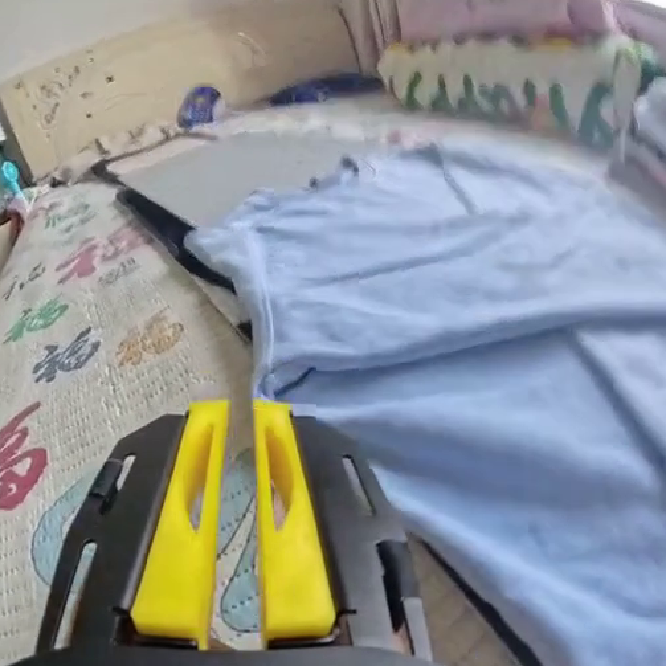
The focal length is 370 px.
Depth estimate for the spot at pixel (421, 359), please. Around 9.6 inches.
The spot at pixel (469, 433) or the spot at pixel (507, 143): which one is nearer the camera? The spot at pixel (469, 433).
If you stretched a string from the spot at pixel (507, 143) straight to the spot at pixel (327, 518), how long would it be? Around 40.7 inches.
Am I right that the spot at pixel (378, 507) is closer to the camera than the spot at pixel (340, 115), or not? Yes.
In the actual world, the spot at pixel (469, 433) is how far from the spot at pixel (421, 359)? Around 2.7 inches.
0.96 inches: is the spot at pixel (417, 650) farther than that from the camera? Yes.
